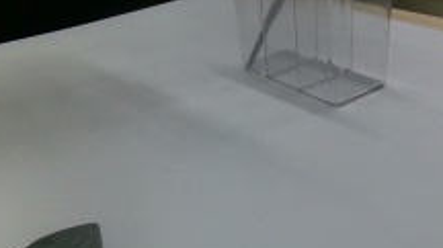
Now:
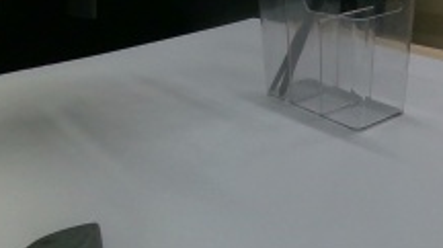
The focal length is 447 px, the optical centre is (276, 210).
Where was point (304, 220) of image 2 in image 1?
[278, 206]
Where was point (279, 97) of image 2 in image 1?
[256, 71]
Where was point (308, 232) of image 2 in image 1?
[282, 219]
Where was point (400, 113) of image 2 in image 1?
[382, 86]
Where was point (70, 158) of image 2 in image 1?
[34, 144]
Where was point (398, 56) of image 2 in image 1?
[379, 24]
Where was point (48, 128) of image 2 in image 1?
[12, 110]
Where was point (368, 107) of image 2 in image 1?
[347, 80]
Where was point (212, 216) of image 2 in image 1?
[181, 203]
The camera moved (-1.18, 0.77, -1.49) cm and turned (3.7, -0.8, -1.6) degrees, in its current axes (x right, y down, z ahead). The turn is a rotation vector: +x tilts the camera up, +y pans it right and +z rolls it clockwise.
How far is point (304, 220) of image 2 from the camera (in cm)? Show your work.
Match in image 1: (278, 206)
Lens distortion: small
With the camera's turn undone = (278, 206) rotated by (-3.7, 0.8, 1.6) degrees = (284, 235)
Shift in x = 284 - 304 = -20 px
Pixels from centre = 284 - 276 = 8 px
Depth = (focal length × move right - pixels from centre × move ahead) / shift = (447 × (-1.18) - 8 × (-1.49)) / (-20) = (-527.46 - (-11.92)) / (-20) = -515.54 / (-20) = 25.8 cm
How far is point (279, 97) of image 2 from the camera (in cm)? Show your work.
Match in image 1: (256, 71)
Lens distortion: small
With the camera's turn undone = (256, 71) rotated by (-3.7, 0.8, 1.6) degrees = (266, 102)
Shift in x = 266 - 279 = -13 px
Pixels from centre = 266 - 276 = -10 px
Depth = (focal length × move right - pixels from centre × move ahead) / shift = (447 × (-1.18) - (-10) × (-1.49)) / (-13) = (-527.46 - 14.9) / (-13) = -542.36 / (-13) = 41.7 cm
